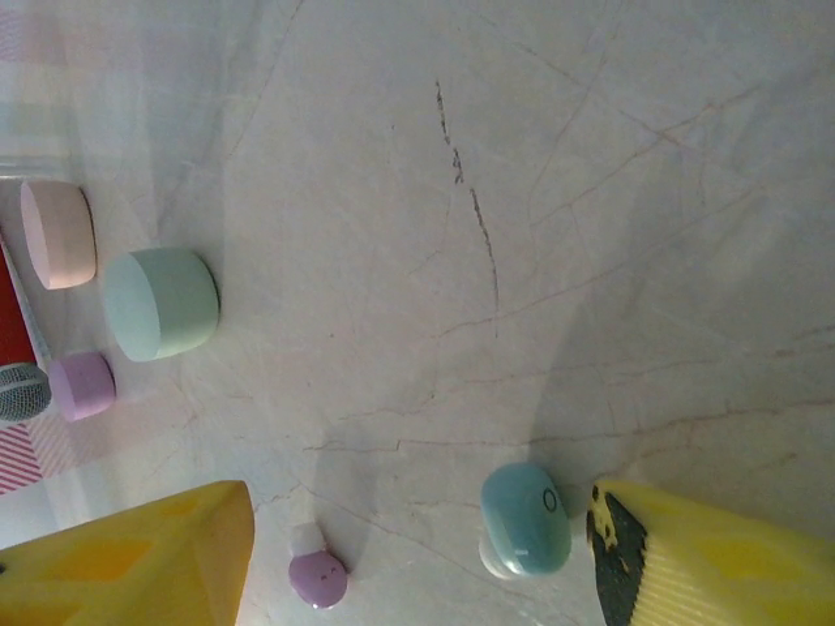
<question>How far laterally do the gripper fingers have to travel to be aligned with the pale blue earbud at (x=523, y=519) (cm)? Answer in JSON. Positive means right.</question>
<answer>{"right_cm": 2}</answer>
